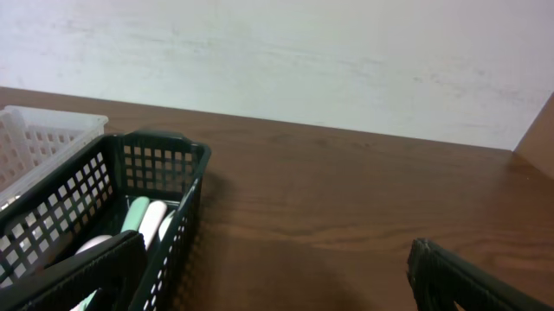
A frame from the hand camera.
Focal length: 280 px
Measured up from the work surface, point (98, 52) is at 10.3 centimeters.
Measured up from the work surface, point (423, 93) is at 10.2 centimeters.
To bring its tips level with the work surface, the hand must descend 17.2 centimeters.
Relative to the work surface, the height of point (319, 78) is 10.5 centimeters.
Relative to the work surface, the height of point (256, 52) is 14.1 centimeters.
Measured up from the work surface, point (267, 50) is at 14.8 centimeters.
